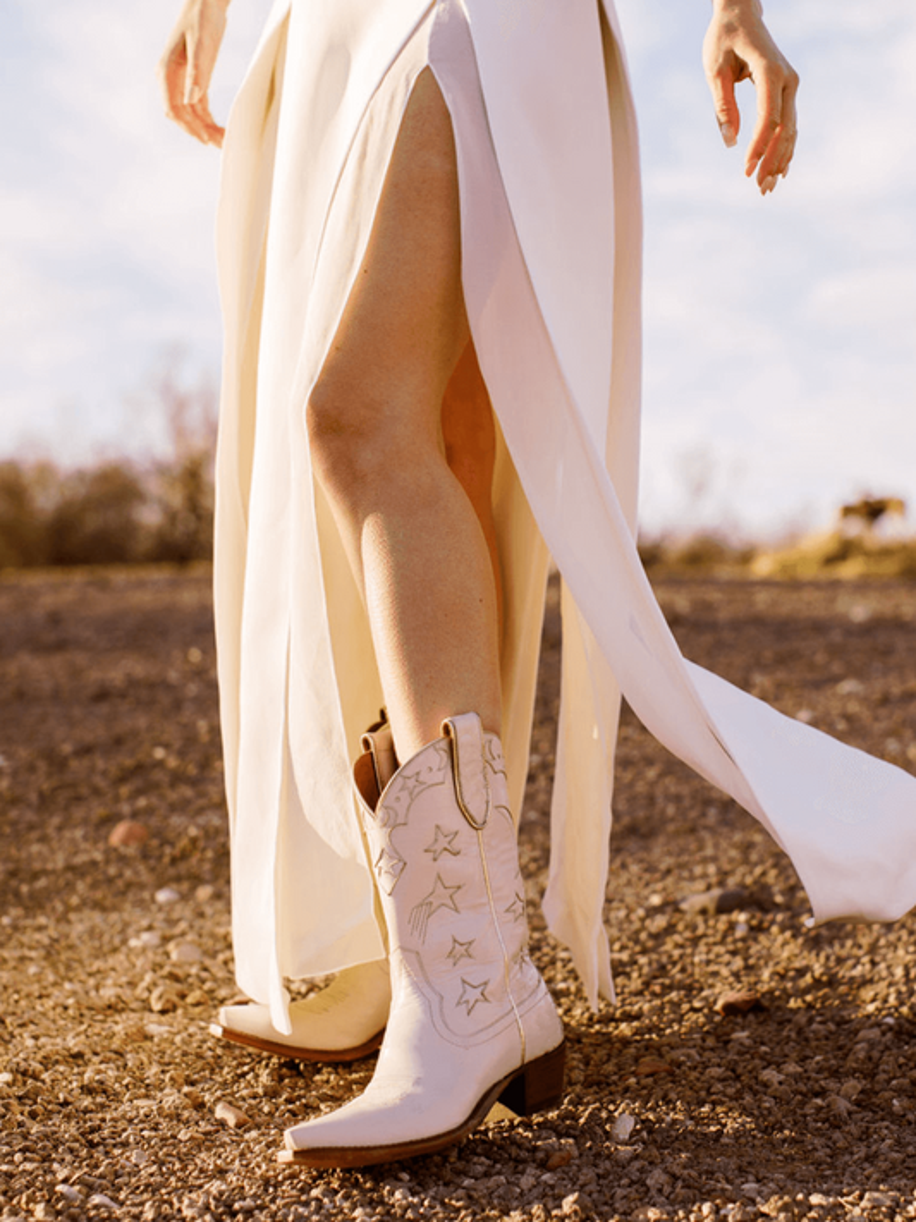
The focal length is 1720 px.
Lengthwise, the cream cowboy boot at 445,961 comes in at around 32 centimeters.
The boot sole at 507,1092 is at a depth of 129 centimeters.
